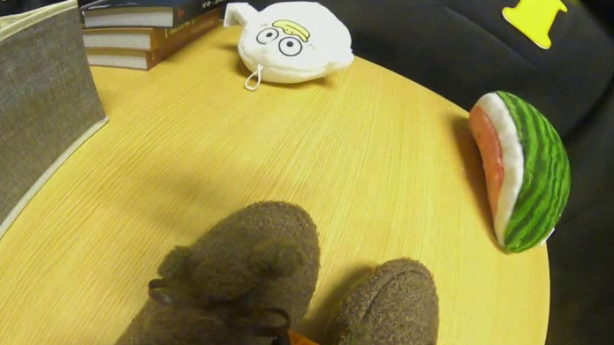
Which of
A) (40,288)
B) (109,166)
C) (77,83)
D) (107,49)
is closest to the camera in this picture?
(40,288)

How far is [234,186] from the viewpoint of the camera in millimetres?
256

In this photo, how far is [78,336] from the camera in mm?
124

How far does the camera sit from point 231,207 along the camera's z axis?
239 millimetres

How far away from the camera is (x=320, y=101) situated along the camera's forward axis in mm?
394

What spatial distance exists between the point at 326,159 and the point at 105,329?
0.903ft

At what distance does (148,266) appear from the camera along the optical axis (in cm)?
18.2

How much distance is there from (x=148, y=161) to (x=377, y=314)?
9.77 inches

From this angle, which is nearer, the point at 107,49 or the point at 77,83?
the point at 77,83

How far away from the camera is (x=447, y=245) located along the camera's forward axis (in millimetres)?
276

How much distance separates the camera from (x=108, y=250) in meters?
0.180

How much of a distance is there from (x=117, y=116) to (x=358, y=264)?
319 mm

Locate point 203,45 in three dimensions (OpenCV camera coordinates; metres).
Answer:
(-0.167, -0.268, 0.448)

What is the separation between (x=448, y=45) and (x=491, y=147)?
39.3 cm

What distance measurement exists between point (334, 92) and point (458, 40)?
425 millimetres

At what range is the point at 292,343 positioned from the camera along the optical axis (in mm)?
115

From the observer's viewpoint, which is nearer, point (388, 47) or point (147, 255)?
point (147, 255)

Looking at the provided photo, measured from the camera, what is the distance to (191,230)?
8.42 inches

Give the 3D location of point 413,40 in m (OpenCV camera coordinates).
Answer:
(0.261, -0.368, 0.590)

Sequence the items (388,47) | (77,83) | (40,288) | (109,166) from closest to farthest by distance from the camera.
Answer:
(40,288) < (77,83) < (109,166) < (388,47)

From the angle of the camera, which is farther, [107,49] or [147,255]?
[107,49]

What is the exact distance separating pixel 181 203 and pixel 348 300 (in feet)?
0.535

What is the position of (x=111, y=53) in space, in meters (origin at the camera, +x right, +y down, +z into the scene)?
(-0.259, -0.213, 0.313)
